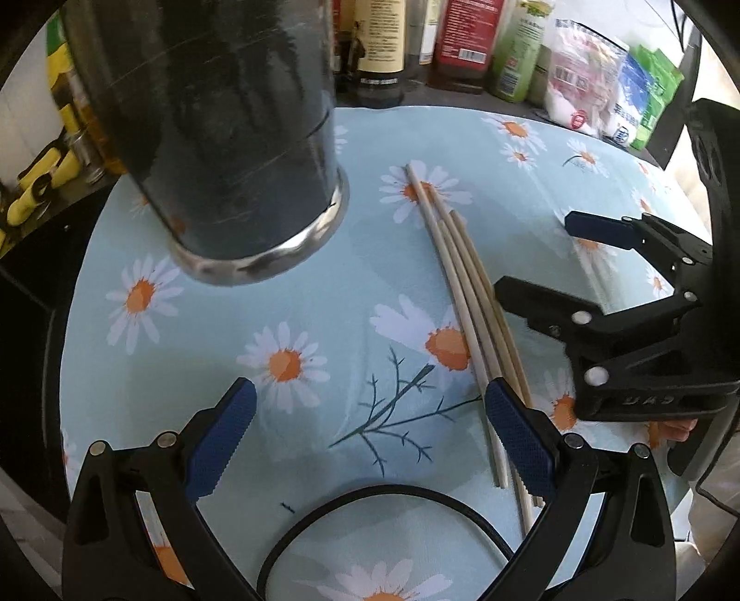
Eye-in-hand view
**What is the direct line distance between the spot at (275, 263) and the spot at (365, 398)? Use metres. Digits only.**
0.078

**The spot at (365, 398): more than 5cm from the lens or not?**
yes

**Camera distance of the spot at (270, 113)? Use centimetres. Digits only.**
7.6

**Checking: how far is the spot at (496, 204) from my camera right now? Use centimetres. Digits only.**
17.0

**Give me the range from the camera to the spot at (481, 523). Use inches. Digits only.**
3.6

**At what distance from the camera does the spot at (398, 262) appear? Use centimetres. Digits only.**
14.5

